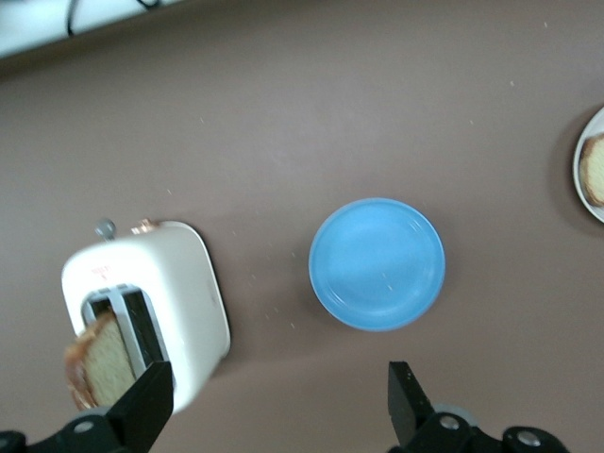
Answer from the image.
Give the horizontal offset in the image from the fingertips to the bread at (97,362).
0.212 metres left.

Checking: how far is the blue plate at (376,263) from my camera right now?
Approximately 0.555 metres.

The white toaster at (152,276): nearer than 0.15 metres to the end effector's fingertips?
No.

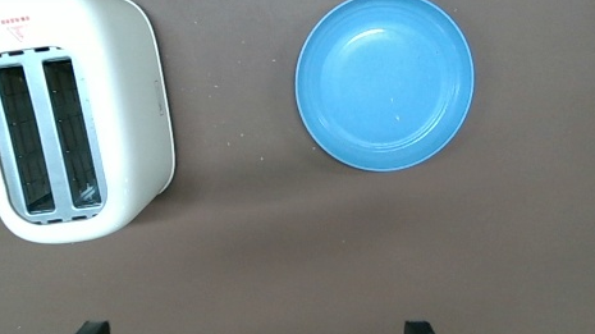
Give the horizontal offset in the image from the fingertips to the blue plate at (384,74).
0.116 metres right.

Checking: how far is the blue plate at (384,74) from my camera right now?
Approximately 0.562 metres.

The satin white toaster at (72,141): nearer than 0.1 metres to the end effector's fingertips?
No.

